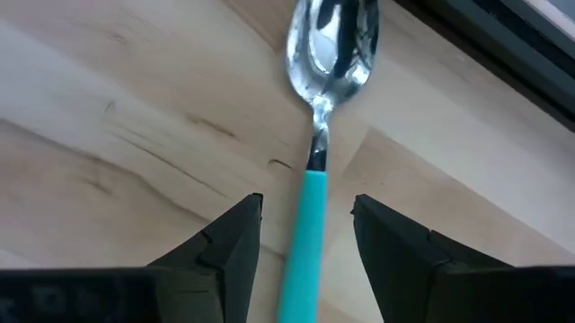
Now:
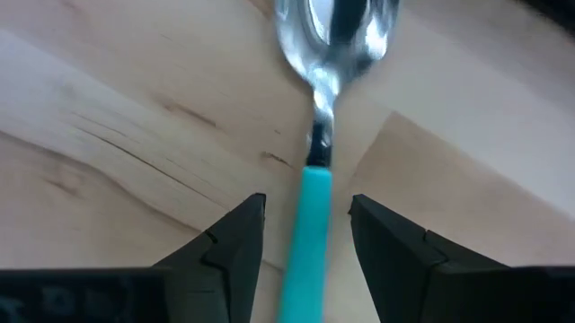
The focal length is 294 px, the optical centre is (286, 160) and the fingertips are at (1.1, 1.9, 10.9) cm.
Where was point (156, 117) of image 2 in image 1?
[184, 128]
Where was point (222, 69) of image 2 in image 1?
[239, 92]
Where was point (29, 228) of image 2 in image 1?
[65, 223]
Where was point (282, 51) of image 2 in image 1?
[290, 80]
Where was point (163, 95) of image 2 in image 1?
[191, 111]
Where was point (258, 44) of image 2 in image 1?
[269, 73]
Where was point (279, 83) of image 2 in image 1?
[285, 104]
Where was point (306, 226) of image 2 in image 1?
[306, 218]
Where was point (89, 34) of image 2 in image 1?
[132, 59]
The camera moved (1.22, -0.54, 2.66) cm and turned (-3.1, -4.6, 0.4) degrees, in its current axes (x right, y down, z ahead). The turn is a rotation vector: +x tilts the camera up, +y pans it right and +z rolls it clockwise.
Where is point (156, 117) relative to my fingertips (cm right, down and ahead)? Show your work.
Match in image 1: (184, 128)
Lens distortion: small
With the camera's turn undone = (184, 128) rotated by (3.1, 4.6, -0.4) degrees = (209, 113)
Shift in x = 209 - 156 = 53 px
Pixels from centre = 209 - 286 = -77 px
Depth = (focal length * move right - pixels from centre * move ahead) / shift = (294 * 1.22 - (-77) * 2.66) / 53 = (358.68 - (-204.82)) / 53 = 563.5 / 53 = 10.6 cm
Right of the camera = (x - centre x) * depth / focal length = (156 - 286) * 10.6 / 294 = -4.7 cm
Down from the camera = (y - centre y) * depth / focal length = (117 - 160) * 10.6 / 294 = -1.6 cm
From the fingertips = (right, down, depth) - fingertips = (-4.7, -1.6, 10.6) - (1.1, 1.9, 10.9) = (-5.8, -3.5, -0.3) cm
Between the fingers? no
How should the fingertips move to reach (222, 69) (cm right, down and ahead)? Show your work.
Match in image 1: (239, 92)
Lens distortion: small
With the camera's turn undone = (239, 92) rotated by (3.1, 4.6, -0.4) degrees = (262, 76)
Shift in x = 262 - 222 = 40 px
Pixels from centre = 262 - 286 = -24 px
Depth = (focal length * move right - pixels from centre * move ahead) / shift = (294 * 1.22 - (-24) * 2.66) / 40 = (358.68 - (-63.84)) / 40 = 422.52 / 40 = 10.6 cm
Right of the camera = (x - centre x) * depth / focal length = (222 - 286) * 10.6 / 294 = -2.3 cm
Down from the camera = (y - centre y) * depth / focal length = (69 - 160) * 10.6 / 294 = -3.3 cm
From the fingertips = (right, down, depth) - fingertips = (-2.3, -3.3, 10.6) - (1.1, 1.9, 10.9) = (-3.4, -5.2, -0.3) cm
Between the fingers? no
